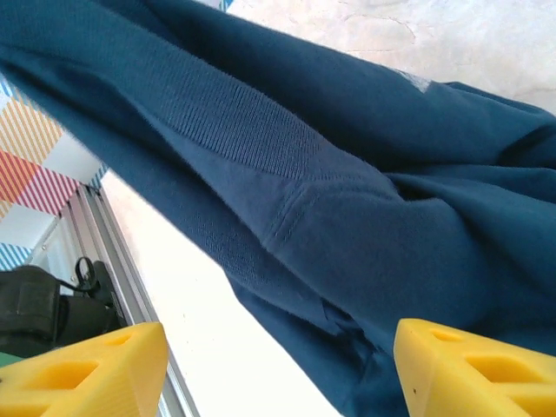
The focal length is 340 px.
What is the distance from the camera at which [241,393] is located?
12.20 inches

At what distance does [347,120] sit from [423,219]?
0.054 metres

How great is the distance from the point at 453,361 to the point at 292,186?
6.6cm

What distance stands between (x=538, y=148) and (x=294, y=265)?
6.87 inches

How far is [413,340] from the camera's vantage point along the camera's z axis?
8.1cm

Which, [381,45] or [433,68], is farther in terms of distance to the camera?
[381,45]

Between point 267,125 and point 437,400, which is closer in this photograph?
point 437,400

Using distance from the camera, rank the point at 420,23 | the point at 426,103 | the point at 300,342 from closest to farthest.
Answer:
1. the point at 426,103
2. the point at 300,342
3. the point at 420,23

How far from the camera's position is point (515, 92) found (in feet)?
0.873

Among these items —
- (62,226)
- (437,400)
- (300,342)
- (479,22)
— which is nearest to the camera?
(437,400)

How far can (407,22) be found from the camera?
347mm

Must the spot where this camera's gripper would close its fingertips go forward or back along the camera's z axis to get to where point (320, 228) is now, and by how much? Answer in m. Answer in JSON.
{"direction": "forward", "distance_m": 0.027}

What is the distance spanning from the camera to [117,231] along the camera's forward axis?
52.1 cm

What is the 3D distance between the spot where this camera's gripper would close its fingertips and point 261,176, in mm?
49

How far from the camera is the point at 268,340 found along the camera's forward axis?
312 mm

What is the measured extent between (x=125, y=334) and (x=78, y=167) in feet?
2.123

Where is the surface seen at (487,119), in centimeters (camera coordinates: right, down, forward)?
(11.5, -4.9, 18.3)

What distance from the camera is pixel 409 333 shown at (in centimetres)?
8.3

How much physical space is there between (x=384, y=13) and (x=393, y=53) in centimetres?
6.1

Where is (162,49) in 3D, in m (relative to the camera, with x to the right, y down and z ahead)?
(-0.032, -0.046, 0.097)

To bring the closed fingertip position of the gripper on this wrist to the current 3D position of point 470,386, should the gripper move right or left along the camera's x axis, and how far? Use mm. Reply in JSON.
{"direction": "right", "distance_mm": 33}

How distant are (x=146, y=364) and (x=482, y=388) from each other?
71 mm

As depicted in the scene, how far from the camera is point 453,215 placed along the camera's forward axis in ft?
0.473

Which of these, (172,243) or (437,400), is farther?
(172,243)

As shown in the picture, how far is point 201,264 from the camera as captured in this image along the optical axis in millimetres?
395

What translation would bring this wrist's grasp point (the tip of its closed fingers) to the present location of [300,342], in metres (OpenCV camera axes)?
(0.015, 0.050, 0.125)

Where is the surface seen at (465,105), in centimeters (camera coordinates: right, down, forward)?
(10.0, -5.4, 17.6)
